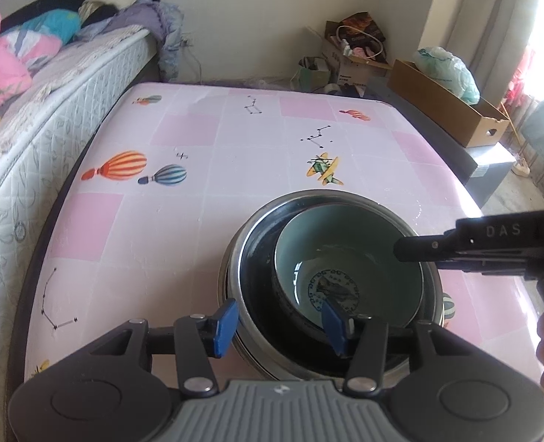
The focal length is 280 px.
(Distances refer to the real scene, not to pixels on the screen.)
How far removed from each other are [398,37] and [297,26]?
2.058 feet

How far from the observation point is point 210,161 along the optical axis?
0.358m

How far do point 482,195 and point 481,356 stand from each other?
1046 mm

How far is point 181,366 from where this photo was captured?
0.066 metres

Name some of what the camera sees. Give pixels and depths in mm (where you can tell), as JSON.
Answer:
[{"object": "pale green ceramic bowl", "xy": [349, 261], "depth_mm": 228}, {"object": "steel bowl", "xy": [234, 253], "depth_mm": 192}, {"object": "black bowl", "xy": [259, 282], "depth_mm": 186}, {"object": "mattress", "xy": [36, 108]}, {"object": "pink table", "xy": [204, 164], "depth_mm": 354}]

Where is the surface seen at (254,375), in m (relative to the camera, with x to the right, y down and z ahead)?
(-0.015, 0.121, 0.194)

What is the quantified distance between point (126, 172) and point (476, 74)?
150.2cm

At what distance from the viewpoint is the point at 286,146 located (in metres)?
0.395

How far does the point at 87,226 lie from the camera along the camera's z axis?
0.266 meters

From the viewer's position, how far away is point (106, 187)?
30.7 centimetres

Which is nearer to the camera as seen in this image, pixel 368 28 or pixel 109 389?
pixel 109 389

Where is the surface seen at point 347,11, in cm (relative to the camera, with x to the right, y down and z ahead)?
(45.8, -134.3, 133.8)

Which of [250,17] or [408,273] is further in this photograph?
[250,17]

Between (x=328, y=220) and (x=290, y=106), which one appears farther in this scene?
(x=290, y=106)

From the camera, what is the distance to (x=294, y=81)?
1.577 m

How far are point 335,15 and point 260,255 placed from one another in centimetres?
182.0

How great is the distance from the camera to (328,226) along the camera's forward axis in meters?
0.226

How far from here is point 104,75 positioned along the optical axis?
29.96 inches
